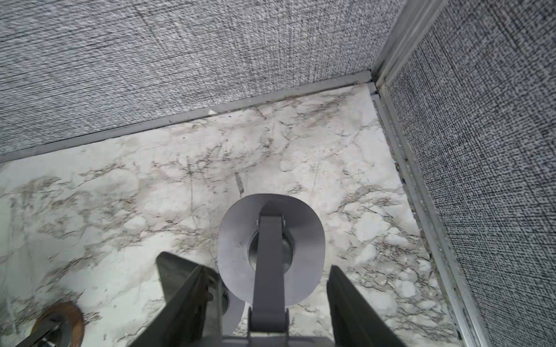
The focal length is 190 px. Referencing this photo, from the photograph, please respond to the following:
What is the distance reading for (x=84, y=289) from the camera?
343 millimetres

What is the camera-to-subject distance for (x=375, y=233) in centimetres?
33.0

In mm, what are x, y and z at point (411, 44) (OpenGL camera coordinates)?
(243, 201, -337)

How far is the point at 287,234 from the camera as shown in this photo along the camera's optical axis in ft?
0.513

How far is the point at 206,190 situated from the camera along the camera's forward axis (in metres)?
0.374

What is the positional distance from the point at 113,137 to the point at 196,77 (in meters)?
0.235

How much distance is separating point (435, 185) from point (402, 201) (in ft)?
0.306

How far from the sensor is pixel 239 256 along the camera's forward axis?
0.505 feet

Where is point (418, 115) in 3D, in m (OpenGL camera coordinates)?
(0.286, 0.097, -0.377)

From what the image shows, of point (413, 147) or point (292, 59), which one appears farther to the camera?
point (413, 147)

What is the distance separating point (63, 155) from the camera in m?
0.420

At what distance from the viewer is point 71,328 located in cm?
32.0

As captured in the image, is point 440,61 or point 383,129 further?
point 383,129

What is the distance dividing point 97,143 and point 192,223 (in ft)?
0.908

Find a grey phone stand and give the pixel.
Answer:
[306, 240]

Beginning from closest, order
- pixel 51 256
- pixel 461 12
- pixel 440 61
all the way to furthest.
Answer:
pixel 461 12 < pixel 440 61 < pixel 51 256

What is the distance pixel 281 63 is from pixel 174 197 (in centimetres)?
31.2

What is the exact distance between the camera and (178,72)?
0.336m
